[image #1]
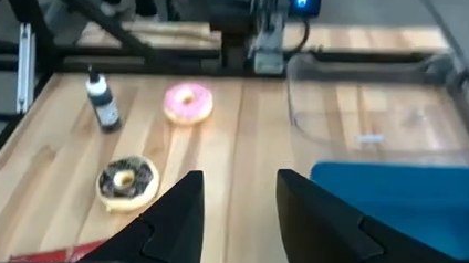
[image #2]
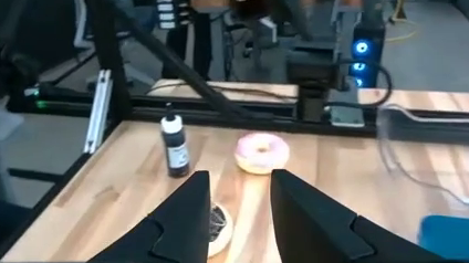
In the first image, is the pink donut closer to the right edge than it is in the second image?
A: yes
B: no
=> B: no
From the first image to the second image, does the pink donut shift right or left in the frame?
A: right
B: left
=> A: right
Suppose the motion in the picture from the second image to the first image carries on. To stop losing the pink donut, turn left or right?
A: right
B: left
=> B: left
